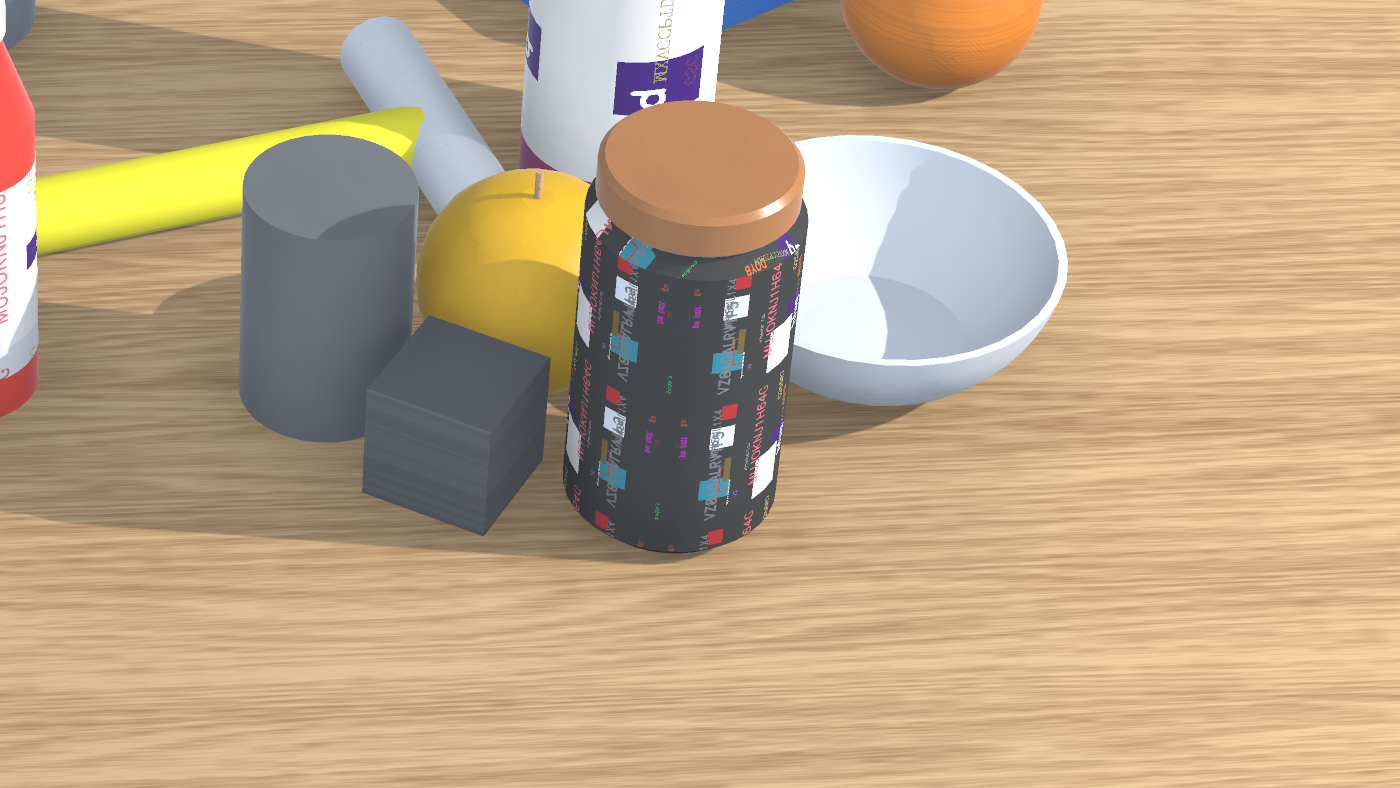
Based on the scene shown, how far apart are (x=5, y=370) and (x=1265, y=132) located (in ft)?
1.529

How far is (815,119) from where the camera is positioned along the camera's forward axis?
1573 millimetres

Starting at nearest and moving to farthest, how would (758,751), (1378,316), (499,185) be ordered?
(758,751)
(499,185)
(1378,316)

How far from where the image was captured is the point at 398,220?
1.376m

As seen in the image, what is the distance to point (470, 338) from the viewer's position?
1.395 m

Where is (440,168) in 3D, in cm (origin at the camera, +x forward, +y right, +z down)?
(149.6, -8.7, -7.5)

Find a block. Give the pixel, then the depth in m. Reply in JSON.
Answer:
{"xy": [455, 425], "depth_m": 1.365}

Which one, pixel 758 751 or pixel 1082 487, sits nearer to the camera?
pixel 758 751

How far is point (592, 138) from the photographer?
149.7 centimetres

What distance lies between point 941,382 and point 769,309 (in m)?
0.103

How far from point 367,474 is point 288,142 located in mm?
107

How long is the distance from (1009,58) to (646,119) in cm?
26.7

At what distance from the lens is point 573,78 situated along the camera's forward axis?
4.875 ft

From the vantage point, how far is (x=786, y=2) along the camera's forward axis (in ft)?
5.337

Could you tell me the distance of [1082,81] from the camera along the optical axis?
5.263 feet

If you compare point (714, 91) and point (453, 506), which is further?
point (714, 91)

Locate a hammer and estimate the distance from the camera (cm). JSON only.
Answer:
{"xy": [218, 169], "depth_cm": 148.3}

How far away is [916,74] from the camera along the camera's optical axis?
156.8cm

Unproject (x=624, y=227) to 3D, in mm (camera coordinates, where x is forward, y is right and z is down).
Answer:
(1316, -22, -49)
